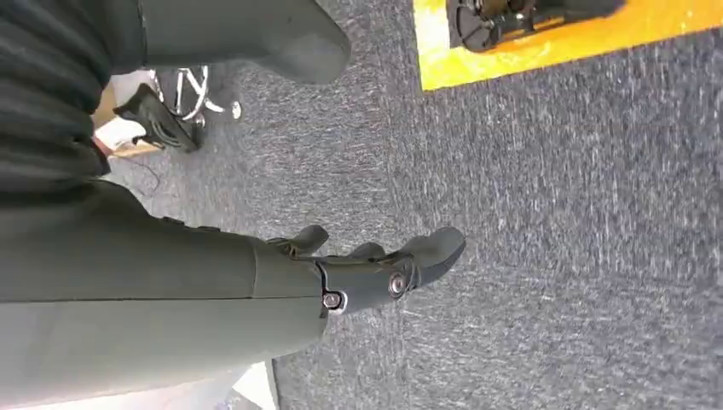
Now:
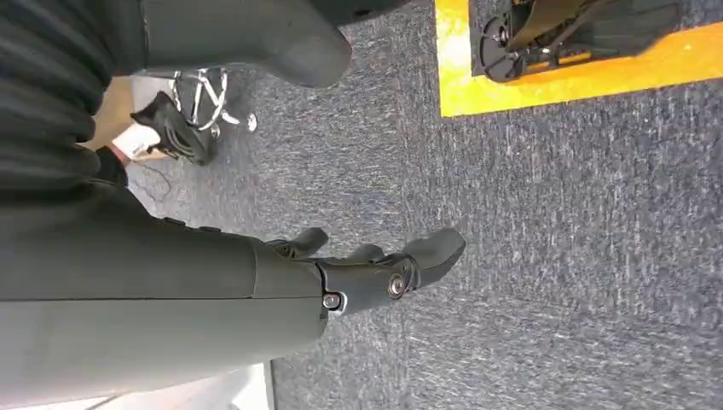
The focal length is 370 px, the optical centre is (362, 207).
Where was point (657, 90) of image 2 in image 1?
[629, 50]
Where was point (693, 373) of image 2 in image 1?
[671, 323]
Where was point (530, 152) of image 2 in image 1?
[510, 120]
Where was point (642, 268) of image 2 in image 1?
[621, 226]
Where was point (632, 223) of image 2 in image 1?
[609, 183]
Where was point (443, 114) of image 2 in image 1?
[424, 87]
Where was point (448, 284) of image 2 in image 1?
hidden
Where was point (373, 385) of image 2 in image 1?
[371, 361]
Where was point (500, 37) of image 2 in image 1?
[475, 5]
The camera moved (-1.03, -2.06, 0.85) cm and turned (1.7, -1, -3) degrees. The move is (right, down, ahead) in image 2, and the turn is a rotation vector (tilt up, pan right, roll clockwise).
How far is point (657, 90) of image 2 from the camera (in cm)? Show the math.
Match in image 1: (629, 50)
Lens distortion: small
Corrected for the turn = (629, 50) rotated by (-1.7, 1, 3) degrees = (643, 75)
Parallax in y = 75 - 90 = -15 px
Pixels from centre = 75 - 207 = -132 px
Depth = (focal length * move down - pixels from centre * move ahead) / parallax = (370 * (-2.06) - (-132) * 0.85) / (-15) = (-762.2 - (-112.2)) / (-15) = -650 / (-15) = 43.3 cm
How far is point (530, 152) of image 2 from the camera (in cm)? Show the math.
Match in image 1: (510, 120)
Lens distortion: small
Corrected for the turn = (510, 120) rotated by (-1.7, 1, 3) degrees = (521, 139)
Parallax in y = 139 - 152 = -13 px
Pixels from centre = 139 - 207 = -68 px
Depth = (focal length * move down - pixels from centre * move ahead) / parallax = (370 * (-2.06) - (-68) * 0.85) / (-13) = (-762.2 - (-57.8)) / (-13) = -704.4 / (-13) = 54.2 cm
